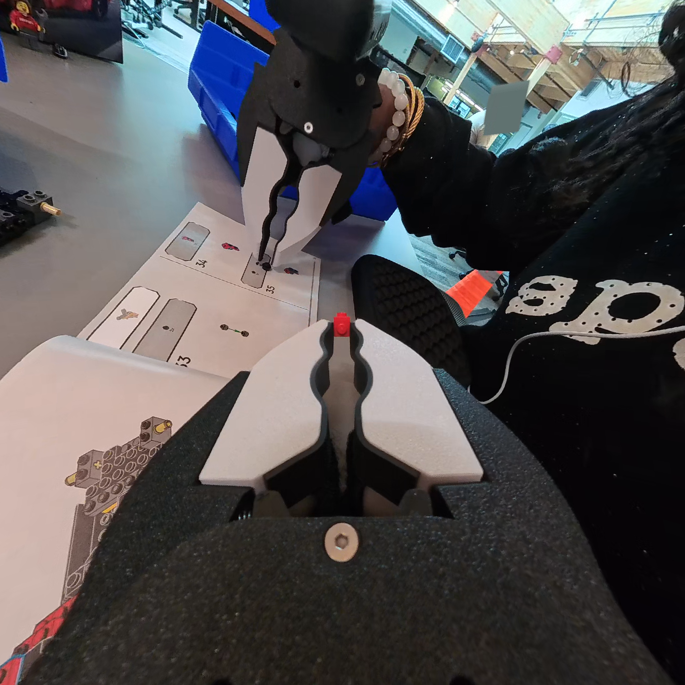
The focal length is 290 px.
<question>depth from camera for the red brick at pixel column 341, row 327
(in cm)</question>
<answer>About 13.4 cm.</answer>
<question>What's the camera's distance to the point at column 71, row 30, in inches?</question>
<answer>About 14.0 in.</answer>
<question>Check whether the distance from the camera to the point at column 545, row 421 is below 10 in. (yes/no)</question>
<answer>Yes.</answer>
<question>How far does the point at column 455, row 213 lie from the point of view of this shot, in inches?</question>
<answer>About 13.1 in.</answer>
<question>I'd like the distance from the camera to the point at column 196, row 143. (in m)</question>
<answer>About 0.364 m.</answer>
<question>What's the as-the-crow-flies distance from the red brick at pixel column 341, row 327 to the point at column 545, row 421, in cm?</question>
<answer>About 17.0 cm.</answer>
